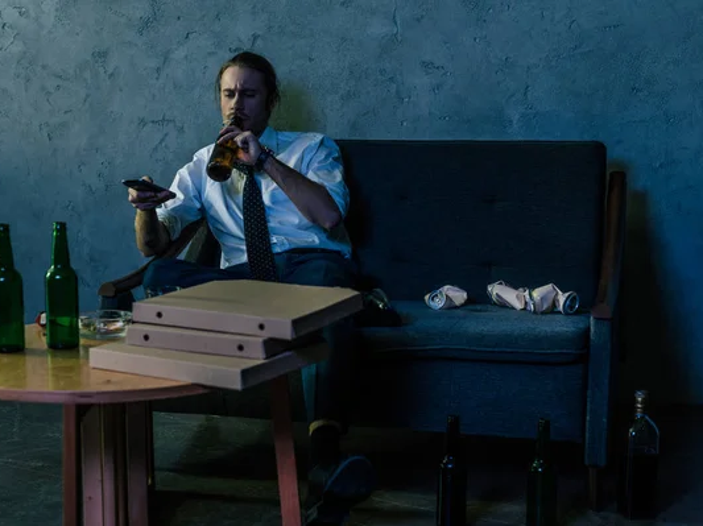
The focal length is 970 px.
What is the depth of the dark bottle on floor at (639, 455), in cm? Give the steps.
Edges: (644, 390), (635, 520)
Real size ~ 29.6 cm
Size in pixels = sqrt((644 - 635)**2 + (520 - 390)**2) = 130 px
Distance = focal length * real size / size in pixels = 970 * 29.6 / 130 = 220.9 cm
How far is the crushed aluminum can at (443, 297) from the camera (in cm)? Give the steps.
Edges: (424, 301), (467, 293)
Real size ~ 12.1 cm
Size in pixels = sqrt((467 - 424)**2 + (301 - 293)**2) = 44 px
Distance = focal length * real size / size in pixels = 970 * 12.1 / 44 = 266.8 cm
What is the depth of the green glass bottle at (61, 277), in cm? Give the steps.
Edges: (60, 221), (62, 349)
Real size ~ 24.1 cm
Size in pixels = sqrt((62 - 60)**2 + (349 - 221)**2) = 128 px
Distance = focal length * real size / size in pixels = 970 * 24.1 / 128 = 182.6 cm
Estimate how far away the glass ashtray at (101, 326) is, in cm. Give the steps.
Edges: (79, 321), (130, 321)
Real size ~ 10.4 cm
Size in pixels = 130 - 79 = 51 px
Distance = focal length * real size / size in pixels = 970 * 10.4 / 51 = 197.8 cm
